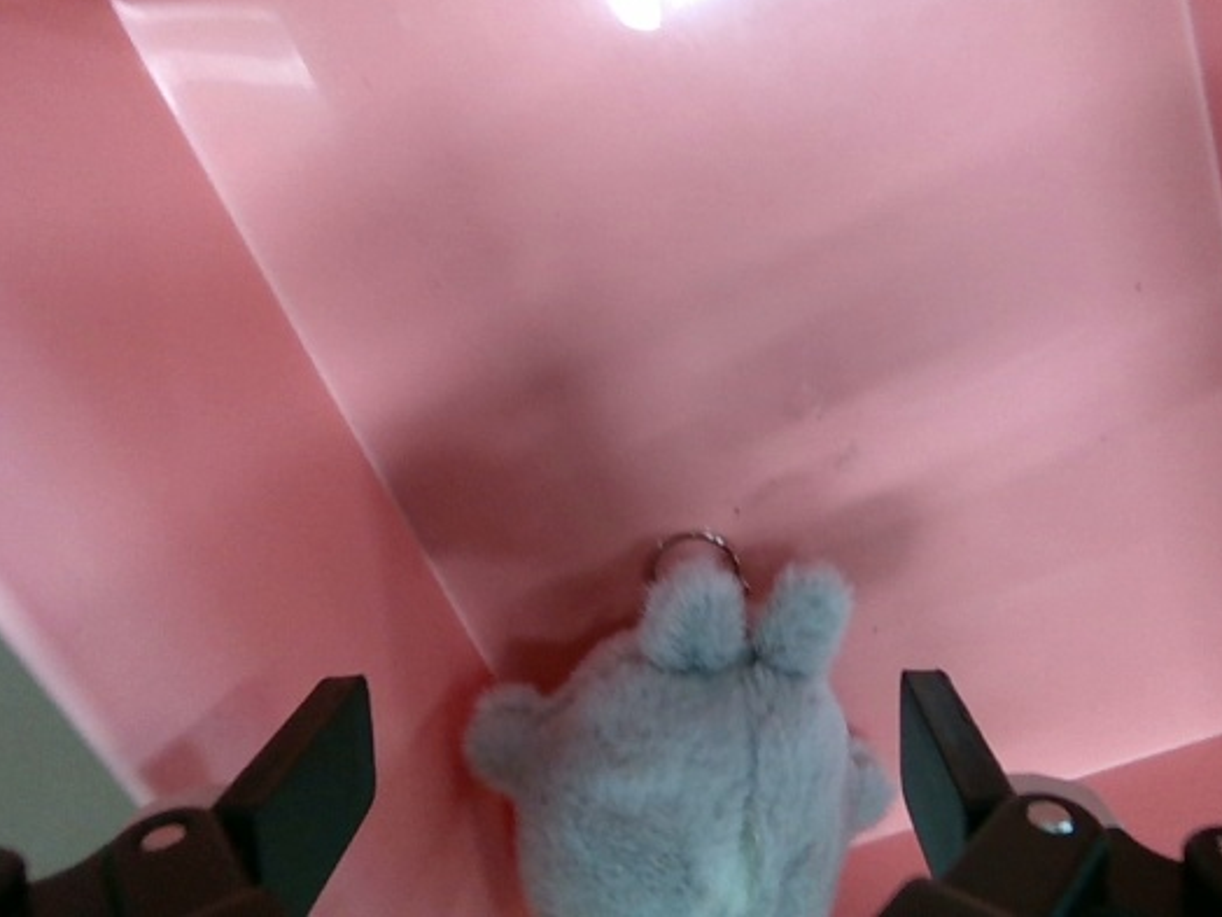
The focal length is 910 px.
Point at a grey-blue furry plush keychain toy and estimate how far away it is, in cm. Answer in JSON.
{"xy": [693, 778], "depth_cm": 19.9}
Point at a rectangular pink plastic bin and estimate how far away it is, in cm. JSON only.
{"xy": [474, 194], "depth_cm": 21.0}
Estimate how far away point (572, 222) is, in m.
0.21
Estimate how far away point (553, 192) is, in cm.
21.1
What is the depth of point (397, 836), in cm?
21.3
